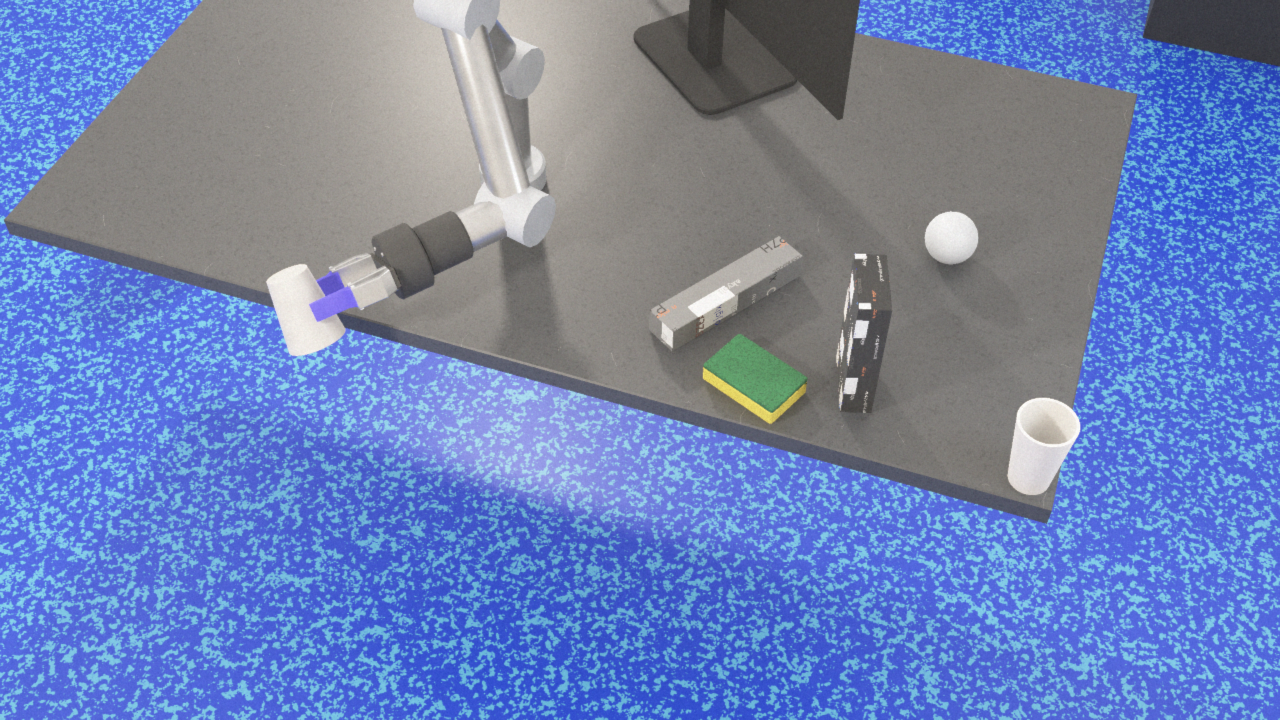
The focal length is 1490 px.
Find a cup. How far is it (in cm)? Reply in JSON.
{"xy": [1035, 456], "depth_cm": 162.4}
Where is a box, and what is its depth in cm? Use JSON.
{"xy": [863, 332], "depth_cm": 165.3}
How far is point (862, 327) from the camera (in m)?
1.65
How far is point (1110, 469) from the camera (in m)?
2.65
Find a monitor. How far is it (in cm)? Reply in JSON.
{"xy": [742, 63], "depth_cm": 217.1}
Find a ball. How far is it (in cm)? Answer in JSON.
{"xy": [951, 238], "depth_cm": 187.4}
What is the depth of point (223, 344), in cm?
281.9
